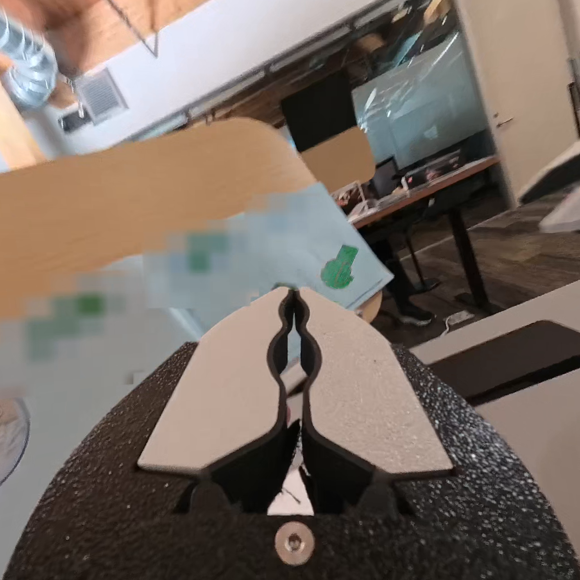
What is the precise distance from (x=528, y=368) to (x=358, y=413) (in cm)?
40.3

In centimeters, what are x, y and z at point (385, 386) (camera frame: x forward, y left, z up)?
(8.1, -2.3, -2.5)

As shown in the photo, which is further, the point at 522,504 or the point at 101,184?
the point at 101,184

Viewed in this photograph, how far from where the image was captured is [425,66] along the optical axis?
11.516 ft

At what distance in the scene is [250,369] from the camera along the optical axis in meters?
0.085

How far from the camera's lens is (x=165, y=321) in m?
0.220

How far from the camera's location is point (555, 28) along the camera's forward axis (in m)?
3.451

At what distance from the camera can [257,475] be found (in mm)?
68

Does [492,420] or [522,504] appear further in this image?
[492,420]

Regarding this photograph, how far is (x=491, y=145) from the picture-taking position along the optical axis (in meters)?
3.630

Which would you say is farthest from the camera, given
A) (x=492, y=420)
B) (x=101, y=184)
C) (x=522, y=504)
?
(x=492, y=420)

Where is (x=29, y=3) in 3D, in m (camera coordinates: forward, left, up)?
(2.936, 2.163, 2.341)

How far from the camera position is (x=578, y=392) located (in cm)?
31.6

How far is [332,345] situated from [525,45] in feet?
15.573

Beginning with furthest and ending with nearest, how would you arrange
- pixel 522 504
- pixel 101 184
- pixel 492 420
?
pixel 492 420 > pixel 101 184 > pixel 522 504

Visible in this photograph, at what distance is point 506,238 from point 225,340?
3.564m

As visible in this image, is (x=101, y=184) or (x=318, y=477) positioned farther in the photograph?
(x=101, y=184)

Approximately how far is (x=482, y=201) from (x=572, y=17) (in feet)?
5.692

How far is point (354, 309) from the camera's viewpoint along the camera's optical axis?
298mm

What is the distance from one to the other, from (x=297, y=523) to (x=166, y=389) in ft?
0.147

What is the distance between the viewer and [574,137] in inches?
143.13

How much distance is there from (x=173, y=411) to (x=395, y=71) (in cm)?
422.3

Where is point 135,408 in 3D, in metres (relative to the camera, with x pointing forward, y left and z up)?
(0.073, 0.035, -0.028)
